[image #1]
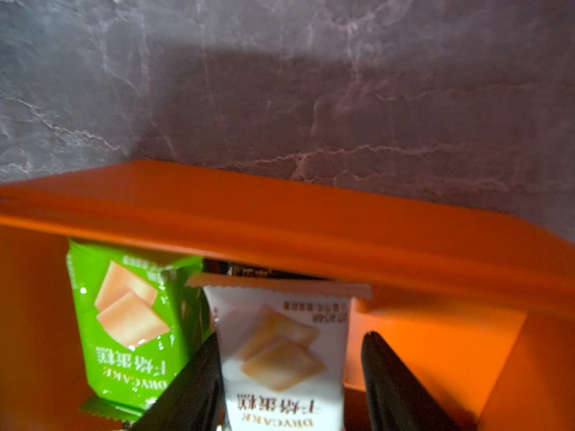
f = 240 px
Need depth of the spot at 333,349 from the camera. 7.3 centimetres, roughly.
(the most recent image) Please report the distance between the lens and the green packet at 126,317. About 8.6 centimetres from the camera.
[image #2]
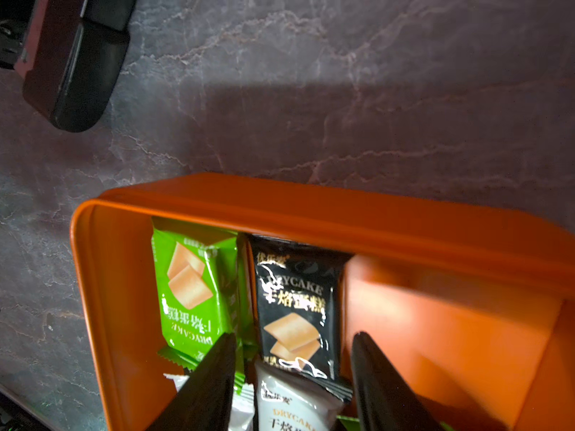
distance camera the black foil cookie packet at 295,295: Roughly 11.4 centimetres from the viewpoint.
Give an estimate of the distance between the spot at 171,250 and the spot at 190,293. Best guess: 2.2 centimetres.
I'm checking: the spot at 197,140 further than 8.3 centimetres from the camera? yep
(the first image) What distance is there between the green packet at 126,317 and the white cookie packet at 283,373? My estimate is 5.7 centimetres.
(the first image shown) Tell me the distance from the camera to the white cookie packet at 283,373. Around 7.7 centimetres.
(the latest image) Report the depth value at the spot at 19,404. Roughly 33.9 centimetres.
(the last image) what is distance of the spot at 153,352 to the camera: Roughly 14.0 centimetres from the viewpoint.
